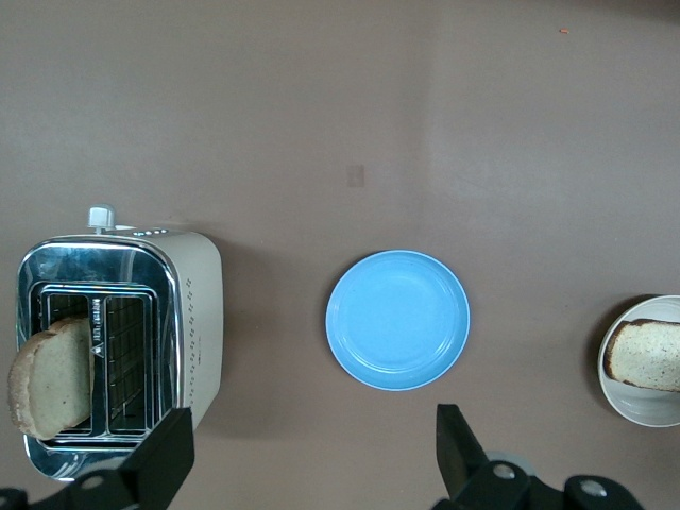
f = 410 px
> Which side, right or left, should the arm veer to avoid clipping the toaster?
right
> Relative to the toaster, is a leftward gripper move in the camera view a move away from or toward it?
toward
